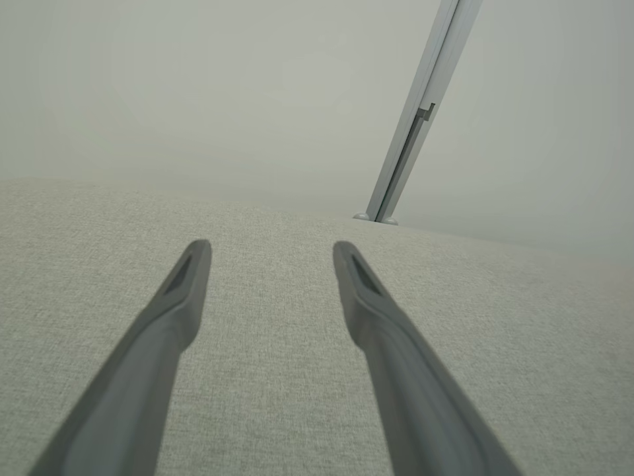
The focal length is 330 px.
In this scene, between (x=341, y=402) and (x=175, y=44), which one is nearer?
(x=341, y=402)

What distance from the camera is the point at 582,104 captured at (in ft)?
2.227

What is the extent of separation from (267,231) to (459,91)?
52.2cm

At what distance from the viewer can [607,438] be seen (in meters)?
0.235

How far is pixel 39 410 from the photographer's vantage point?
156 millimetres

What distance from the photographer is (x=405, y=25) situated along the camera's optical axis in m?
0.578

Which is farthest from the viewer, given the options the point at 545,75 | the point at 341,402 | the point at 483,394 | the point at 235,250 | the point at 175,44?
the point at 545,75

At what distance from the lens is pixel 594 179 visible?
2.538 feet

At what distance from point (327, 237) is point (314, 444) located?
23.6 cm

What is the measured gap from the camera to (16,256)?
241 mm

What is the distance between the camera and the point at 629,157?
2.457 feet

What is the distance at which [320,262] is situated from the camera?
1.084 ft

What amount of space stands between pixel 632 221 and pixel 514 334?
815 mm

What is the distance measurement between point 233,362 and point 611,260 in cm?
107.6

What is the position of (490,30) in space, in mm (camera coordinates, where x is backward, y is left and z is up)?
(-596, -315, 378)

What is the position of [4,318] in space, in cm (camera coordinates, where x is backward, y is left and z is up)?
(-19.2, 21.1, -5.5)

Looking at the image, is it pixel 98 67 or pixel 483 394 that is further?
pixel 98 67

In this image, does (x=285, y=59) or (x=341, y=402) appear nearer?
(x=341, y=402)

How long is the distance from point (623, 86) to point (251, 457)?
0.914 meters

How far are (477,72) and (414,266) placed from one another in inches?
19.05

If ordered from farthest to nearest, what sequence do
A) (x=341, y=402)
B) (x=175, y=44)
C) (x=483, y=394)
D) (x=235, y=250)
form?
(x=175, y=44) > (x=235, y=250) > (x=483, y=394) > (x=341, y=402)

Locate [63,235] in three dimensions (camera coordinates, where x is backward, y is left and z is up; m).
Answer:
(-0.278, 0.239, 0.002)

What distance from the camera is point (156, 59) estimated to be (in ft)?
1.851
